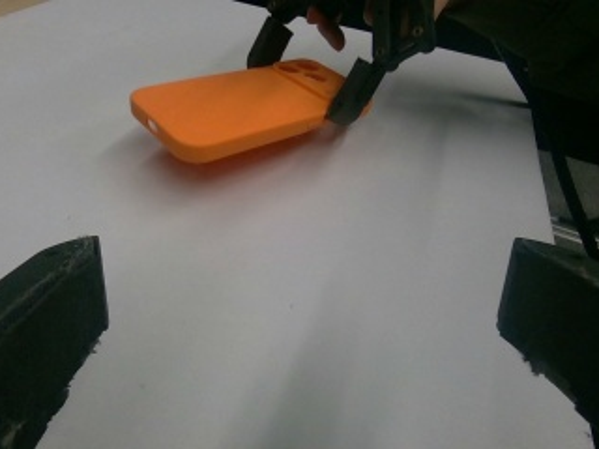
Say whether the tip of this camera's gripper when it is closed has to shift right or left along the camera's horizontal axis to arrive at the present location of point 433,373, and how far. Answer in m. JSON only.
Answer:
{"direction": "right", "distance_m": 0.058}

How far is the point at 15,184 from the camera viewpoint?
0.22 m

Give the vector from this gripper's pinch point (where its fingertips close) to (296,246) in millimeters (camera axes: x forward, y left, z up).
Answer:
(106, 2, -4)

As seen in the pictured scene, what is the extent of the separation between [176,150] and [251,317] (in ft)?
0.31

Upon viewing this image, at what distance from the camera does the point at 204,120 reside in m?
0.22

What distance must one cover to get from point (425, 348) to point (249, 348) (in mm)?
80

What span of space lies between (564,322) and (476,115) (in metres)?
0.33

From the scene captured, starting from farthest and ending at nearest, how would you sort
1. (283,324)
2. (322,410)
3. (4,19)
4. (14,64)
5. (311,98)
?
(4,19)
(14,64)
(311,98)
(283,324)
(322,410)

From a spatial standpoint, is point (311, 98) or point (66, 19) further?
point (66, 19)

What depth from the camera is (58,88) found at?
0.29m

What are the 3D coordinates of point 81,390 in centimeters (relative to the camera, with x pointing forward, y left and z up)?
(14.8, 8.3, -6.3)

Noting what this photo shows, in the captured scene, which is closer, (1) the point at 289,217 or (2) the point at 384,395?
(2) the point at 384,395

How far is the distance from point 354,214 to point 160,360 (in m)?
0.14

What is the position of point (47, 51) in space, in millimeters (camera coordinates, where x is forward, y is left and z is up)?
(330, 217, 149)

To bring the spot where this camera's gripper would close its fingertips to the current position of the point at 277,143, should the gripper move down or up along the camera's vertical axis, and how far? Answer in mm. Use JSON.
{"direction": "up", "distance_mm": 65}

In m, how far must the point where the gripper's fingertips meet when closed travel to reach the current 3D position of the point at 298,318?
0.08

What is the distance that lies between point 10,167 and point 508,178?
0.33m

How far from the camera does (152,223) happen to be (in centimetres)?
21.3

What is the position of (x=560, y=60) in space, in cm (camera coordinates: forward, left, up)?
(32.4, -19.7, 12.4)

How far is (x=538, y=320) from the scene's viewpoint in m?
0.08

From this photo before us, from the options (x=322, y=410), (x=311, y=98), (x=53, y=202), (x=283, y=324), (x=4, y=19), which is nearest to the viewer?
(x=322, y=410)

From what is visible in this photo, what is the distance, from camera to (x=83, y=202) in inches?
8.47

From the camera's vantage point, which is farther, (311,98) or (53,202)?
(311,98)

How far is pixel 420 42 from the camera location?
234 millimetres

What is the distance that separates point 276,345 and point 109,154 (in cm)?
16.3

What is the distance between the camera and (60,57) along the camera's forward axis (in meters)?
0.33

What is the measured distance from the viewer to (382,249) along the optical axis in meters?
0.23
